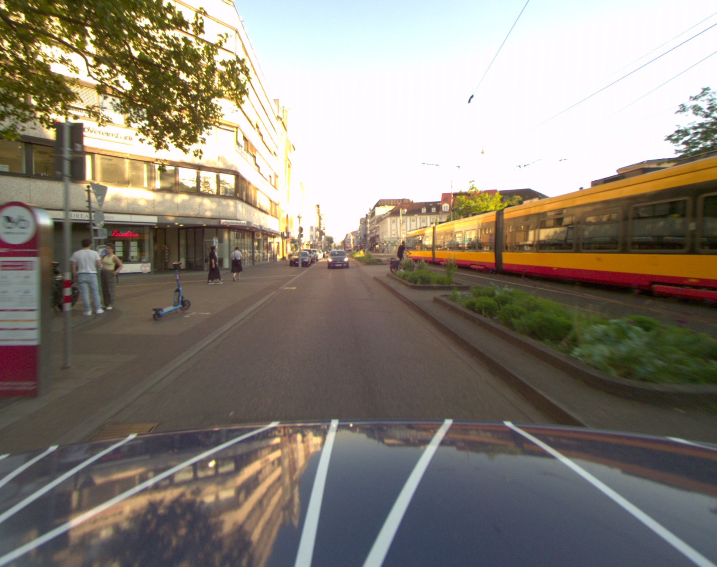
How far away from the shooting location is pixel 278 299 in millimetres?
11094

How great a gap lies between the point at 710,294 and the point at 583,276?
360 cm

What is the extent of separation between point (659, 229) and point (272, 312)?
12.1 metres

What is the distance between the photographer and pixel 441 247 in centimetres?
2676

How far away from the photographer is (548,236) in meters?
13.1

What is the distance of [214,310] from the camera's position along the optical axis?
9120mm

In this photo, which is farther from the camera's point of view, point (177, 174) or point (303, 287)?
point (177, 174)

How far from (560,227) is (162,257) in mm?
24003

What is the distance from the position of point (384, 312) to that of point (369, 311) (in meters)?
0.40

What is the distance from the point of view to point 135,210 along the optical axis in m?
17.6

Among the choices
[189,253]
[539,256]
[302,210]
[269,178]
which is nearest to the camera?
[539,256]

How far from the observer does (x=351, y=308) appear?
30.8 ft

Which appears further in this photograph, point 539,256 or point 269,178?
point 269,178

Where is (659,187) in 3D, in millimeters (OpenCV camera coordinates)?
(7356, -2389, 8681)

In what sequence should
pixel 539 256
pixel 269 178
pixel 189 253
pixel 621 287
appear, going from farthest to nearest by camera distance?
pixel 269 178 > pixel 189 253 > pixel 539 256 > pixel 621 287

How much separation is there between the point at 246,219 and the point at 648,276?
22.6 m

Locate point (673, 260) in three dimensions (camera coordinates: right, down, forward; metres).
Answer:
(7.23, -0.59, 8.35)

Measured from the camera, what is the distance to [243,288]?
46.1ft

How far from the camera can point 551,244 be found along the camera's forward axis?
43.1 feet

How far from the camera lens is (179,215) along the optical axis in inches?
763

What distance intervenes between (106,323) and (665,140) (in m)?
30.6

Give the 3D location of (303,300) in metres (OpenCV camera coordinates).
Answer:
(-1.87, 0.54, 10.90)

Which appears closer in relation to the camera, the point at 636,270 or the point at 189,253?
the point at 636,270
